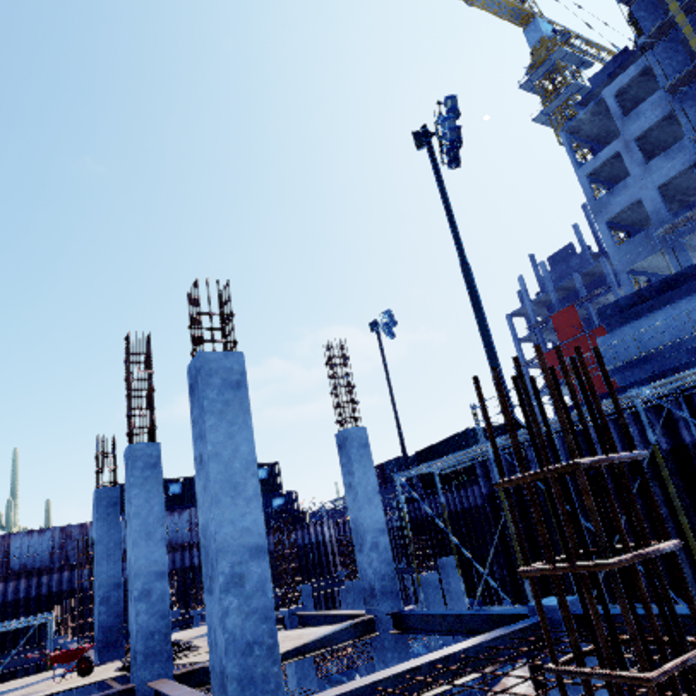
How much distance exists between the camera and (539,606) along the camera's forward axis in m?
2.56

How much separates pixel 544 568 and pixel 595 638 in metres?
0.50

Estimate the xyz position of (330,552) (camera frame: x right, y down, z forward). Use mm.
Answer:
(-1202, 13947, 38419)

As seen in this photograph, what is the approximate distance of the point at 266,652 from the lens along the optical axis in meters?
6.16

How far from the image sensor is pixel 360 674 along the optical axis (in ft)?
72.5

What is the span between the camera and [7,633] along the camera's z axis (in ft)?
93.7

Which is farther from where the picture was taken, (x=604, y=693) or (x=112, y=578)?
(x=112, y=578)

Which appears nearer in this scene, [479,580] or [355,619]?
[355,619]

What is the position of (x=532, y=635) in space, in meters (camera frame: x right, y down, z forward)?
(2.72, 4.20, 8.27)

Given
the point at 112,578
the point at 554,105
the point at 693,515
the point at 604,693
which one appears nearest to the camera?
the point at 604,693

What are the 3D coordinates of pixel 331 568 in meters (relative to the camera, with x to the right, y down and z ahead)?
(-1.07, 14.84, 38.06)

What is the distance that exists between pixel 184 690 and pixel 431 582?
39.1 feet

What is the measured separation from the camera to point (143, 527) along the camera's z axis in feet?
34.8

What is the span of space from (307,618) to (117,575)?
5.26m

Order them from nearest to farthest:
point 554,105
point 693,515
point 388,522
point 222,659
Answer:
point 222,659 < point 693,515 < point 388,522 < point 554,105

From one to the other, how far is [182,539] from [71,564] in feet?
23.2

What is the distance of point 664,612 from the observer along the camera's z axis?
2.51 metres

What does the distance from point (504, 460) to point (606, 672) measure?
13.3 metres

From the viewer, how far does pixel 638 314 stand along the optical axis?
15.7 m

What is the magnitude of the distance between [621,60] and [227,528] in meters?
53.5

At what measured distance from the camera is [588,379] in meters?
2.66

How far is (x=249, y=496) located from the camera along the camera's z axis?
6691 mm

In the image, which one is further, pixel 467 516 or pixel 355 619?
pixel 467 516
